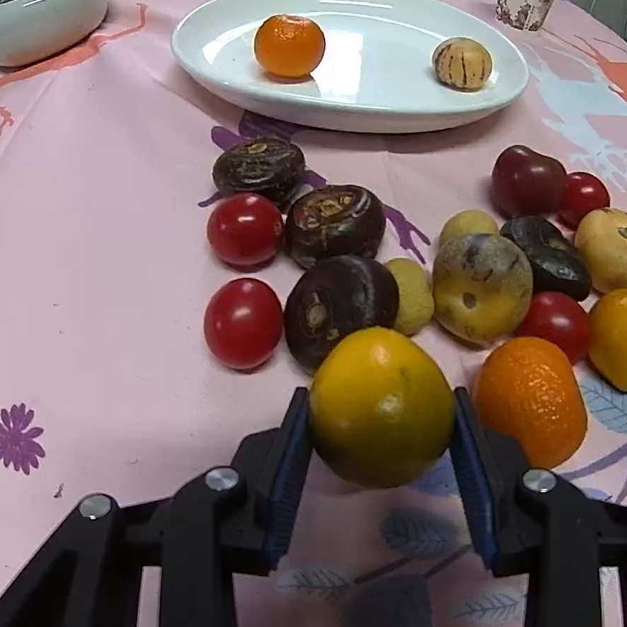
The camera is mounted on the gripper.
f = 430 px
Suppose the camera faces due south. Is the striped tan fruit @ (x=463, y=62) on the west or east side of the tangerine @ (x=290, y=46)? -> West
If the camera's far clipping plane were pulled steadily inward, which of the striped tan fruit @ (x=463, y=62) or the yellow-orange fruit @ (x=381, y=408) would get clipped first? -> The striped tan fruit
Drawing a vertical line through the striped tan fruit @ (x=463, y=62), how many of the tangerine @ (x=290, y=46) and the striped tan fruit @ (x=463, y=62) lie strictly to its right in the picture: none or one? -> None
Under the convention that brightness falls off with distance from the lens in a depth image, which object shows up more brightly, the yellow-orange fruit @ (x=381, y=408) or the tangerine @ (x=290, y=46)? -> The yellow-orange fruit
